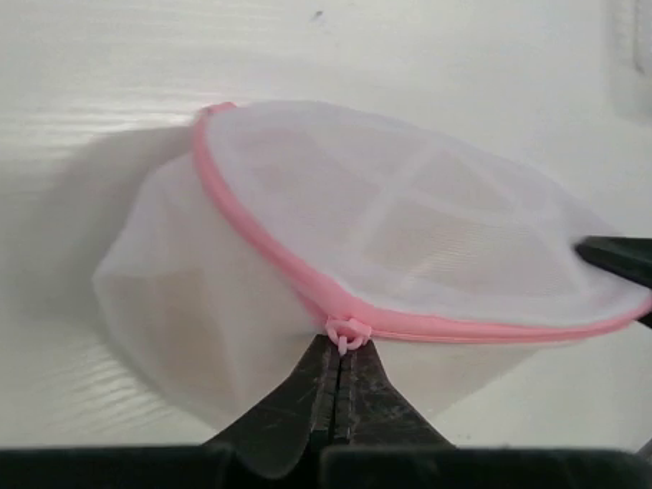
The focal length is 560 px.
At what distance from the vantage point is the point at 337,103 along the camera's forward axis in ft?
0.969

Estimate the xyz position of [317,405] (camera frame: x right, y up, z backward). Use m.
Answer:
(-0.001, -0.027, -0.093)

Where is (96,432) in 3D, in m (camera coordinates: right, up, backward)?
(-0.091, -0.075, -0.225)

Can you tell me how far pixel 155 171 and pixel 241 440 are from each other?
7.05 inches

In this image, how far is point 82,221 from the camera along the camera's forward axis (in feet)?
0.723

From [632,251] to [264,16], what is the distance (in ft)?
0.624

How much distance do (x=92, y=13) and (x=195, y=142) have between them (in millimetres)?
58

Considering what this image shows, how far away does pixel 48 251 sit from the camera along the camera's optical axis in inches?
8.40

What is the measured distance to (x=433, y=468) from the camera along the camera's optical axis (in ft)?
0.105

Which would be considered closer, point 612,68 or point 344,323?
point 344,323

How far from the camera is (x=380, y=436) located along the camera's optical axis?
7.8cm

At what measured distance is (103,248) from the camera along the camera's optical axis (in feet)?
0.740

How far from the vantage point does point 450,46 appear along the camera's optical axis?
1.146 ft

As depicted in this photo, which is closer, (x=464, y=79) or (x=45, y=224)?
(x=45, y=224)

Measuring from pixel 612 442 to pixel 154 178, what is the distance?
0.524m

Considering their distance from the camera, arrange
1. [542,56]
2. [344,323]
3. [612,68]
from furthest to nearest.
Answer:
[612,68] → [542,56] → [344,323]

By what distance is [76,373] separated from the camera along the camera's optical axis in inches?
8.67

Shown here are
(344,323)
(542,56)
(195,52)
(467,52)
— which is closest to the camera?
(344,323)

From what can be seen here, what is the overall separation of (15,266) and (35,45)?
78 millimetres

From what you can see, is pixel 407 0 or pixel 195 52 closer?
pixel 195 52

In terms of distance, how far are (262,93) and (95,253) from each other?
10.5cm

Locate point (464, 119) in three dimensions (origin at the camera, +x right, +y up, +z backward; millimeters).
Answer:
(90, 80, -362)

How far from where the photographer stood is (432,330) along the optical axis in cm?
13.9
